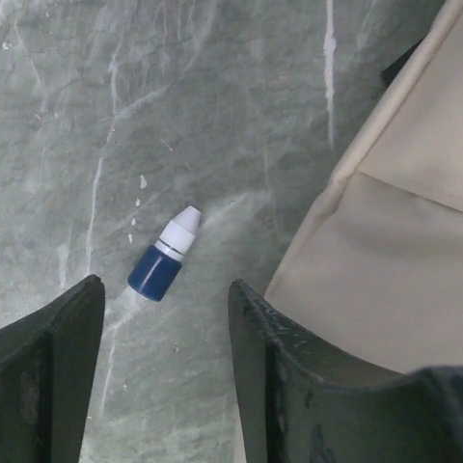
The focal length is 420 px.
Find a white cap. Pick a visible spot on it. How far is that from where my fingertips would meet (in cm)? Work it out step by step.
Where the fingertips would meet: pixel (165, 283), depth ≈ 14.9 cm
White cap: pixel (177, 236), depth ≈ 20.8 cm
Forward = object depth − fingertip depth = 20.8 − 14.9 = 5.9 cm
Right of the fingertips ≈ 0.3 cm
Down from the fingertips ≈ -1.6 cm
Straight-line distance = √(forward² + right² + down²) = √(5.9² + 0.3² + (-1.6)²) = 6.1 cm
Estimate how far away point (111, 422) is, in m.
0.250
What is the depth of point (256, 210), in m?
0.224
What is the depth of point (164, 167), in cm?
21.4
